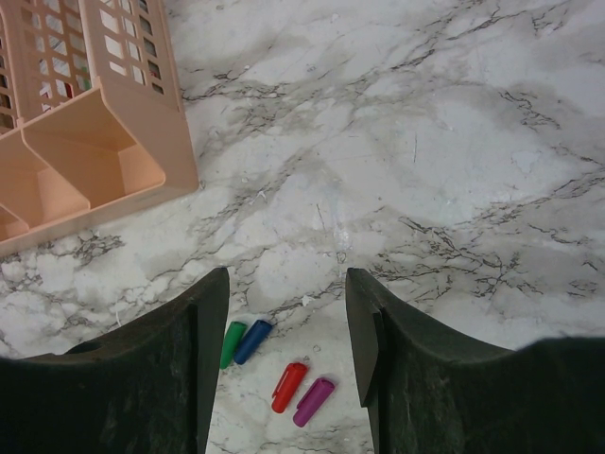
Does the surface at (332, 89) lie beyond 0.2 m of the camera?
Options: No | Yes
Yes

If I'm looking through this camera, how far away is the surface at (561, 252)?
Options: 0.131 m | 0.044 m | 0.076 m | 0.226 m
0.226 m

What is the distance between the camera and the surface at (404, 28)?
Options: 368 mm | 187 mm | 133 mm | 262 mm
262 mm

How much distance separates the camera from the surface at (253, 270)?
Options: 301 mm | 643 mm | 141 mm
301 mm

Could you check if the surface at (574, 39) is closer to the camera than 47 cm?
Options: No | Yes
Yes

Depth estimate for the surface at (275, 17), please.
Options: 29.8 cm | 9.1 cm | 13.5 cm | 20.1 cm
29.8 cm

